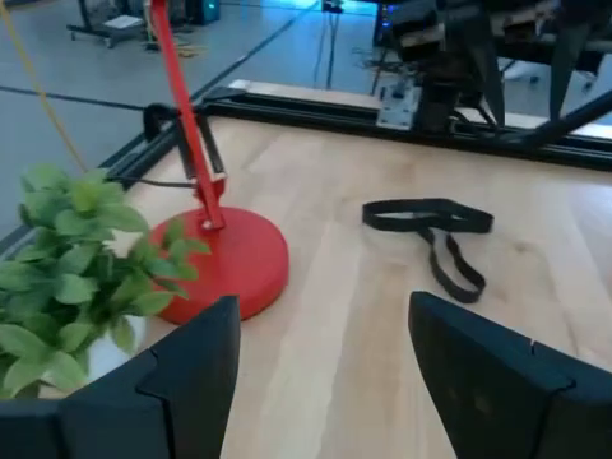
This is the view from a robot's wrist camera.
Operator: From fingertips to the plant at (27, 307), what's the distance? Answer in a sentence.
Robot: The distance from the fingertips to the plant at (27, 307) is 17.9 centimeters.
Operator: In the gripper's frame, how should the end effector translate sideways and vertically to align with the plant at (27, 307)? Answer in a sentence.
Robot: To center the plant at (27, 307) on the tool axis, the gripper moves 14.4 centimeters to the left and 5.4 centimeters down.
